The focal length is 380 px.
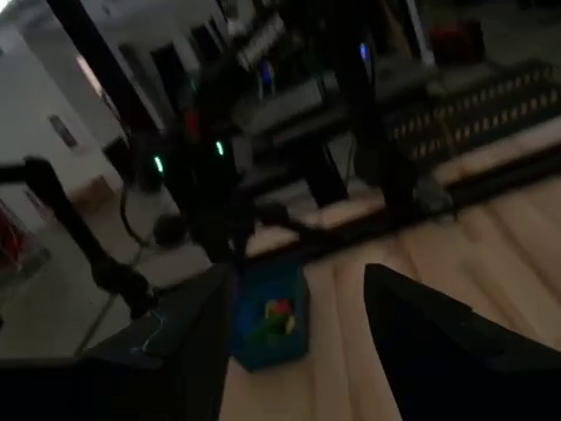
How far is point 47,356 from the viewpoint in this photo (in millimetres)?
2606

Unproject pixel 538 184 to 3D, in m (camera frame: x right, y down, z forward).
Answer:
(0.444, -0.045, 0.678)

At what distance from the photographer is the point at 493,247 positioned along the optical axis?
0.599 metres

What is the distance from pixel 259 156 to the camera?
3.843 feet

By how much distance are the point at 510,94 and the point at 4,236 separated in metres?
5.061

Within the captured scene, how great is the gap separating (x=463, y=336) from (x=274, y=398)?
20.99 inches

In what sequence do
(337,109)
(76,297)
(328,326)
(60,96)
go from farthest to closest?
(60,96), (76,297), (337,109), (328,326)

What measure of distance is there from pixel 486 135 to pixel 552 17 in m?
2.372

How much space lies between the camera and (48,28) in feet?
15.092

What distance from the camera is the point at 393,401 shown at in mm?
463

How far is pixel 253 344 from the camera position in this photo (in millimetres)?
568

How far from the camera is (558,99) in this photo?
255.1 centimetres

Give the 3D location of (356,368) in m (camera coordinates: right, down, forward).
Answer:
(0.102, 0.214, 0.522)

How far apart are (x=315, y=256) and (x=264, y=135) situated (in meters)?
0.467

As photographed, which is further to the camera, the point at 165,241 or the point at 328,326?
the point at 328,326

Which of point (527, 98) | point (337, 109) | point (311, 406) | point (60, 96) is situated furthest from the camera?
point (60, 96)

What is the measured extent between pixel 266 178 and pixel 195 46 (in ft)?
16.260

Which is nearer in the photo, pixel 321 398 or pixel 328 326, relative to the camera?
pixel 321 398

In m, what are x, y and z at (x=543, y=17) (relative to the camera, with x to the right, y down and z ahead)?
(2.686, -1.975, 4.023)

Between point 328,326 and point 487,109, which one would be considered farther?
point 487,109

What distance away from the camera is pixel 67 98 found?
4811 mm

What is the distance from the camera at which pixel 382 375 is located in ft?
1.632

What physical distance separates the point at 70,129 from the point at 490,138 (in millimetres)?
4786
